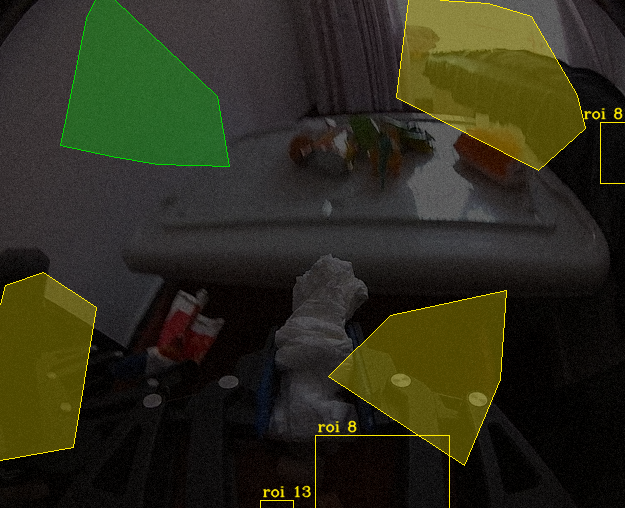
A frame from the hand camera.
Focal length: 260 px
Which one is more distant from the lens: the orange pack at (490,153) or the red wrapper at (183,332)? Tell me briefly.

The orange pack, I'd say.

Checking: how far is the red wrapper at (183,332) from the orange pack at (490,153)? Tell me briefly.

Just about 38.4 centimeters.

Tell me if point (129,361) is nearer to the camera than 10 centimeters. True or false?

false

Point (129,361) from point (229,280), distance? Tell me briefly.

12.3 centimeters

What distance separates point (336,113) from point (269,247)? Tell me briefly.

211.2 centimeters

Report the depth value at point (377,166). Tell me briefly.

Roughly 29.3 centimeters.

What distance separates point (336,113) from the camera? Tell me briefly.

Close to 195.7 centimeters.

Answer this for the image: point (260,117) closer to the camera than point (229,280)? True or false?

false

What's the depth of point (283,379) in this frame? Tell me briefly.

I'd say 8.6 centimeters.

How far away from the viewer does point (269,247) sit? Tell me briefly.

Looks like 23.2 centimeters.

